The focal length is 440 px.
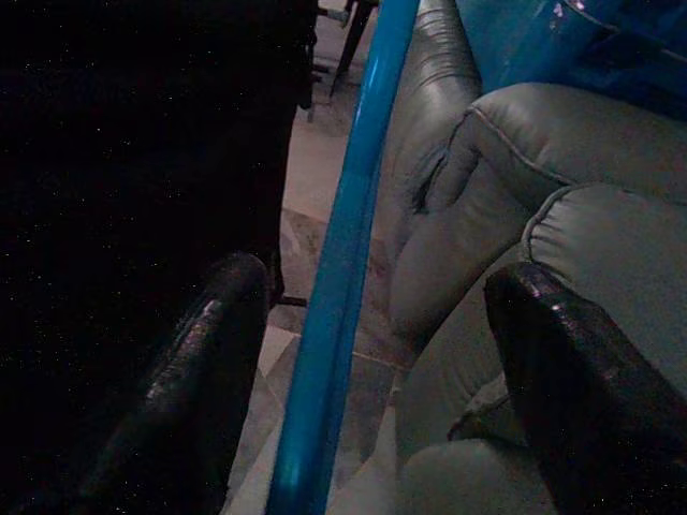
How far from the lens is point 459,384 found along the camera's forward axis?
463mm

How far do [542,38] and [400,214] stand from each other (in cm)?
32.6

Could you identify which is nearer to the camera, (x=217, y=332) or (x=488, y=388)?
(x=217, y=332)

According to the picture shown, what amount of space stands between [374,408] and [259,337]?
2.400ft

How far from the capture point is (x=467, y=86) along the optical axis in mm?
625

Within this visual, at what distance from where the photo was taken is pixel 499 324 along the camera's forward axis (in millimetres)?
96

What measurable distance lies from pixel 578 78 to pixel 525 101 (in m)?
0.087

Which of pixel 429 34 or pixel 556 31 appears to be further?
pixel 429 34

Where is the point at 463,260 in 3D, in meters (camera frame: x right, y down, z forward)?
(0.152, 0.008, 0.552)

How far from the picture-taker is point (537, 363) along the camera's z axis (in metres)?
0.078

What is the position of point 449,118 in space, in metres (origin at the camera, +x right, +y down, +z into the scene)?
(0.147, -0.189, 0.602)

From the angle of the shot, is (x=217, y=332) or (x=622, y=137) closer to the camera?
(x=217, y=332)

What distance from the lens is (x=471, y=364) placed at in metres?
0.448

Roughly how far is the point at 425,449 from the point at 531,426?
42.8 centimetres

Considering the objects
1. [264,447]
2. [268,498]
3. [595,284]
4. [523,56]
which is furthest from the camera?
[264,447]

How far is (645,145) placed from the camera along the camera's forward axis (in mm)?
432

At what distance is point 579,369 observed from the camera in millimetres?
66

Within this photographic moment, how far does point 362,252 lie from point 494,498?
349 mm

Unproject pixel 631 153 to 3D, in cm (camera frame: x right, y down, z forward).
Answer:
(28.0, -9.8, 41.8)

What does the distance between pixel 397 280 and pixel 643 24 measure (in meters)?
0.478

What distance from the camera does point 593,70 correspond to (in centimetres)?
49.8

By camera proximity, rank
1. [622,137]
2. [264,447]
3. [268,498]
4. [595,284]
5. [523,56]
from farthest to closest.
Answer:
1. [264,447]
2. [523,56]
3. [622,137]
4. [595,284]
5. [268,498]

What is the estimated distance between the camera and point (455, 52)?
695 millimetres
